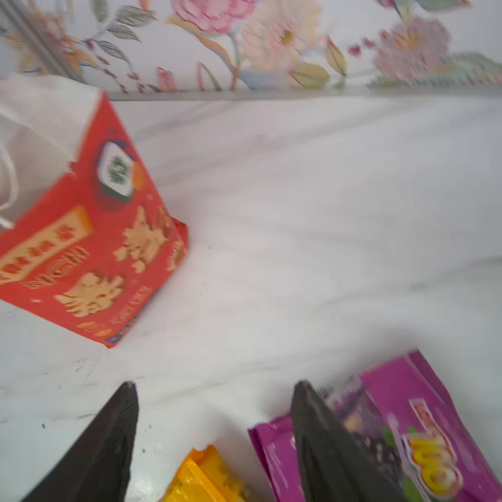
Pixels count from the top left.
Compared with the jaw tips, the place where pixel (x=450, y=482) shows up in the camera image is lower.
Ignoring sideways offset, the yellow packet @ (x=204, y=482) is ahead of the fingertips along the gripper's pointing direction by 72 mm.
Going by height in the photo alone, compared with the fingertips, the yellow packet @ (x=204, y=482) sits lower.
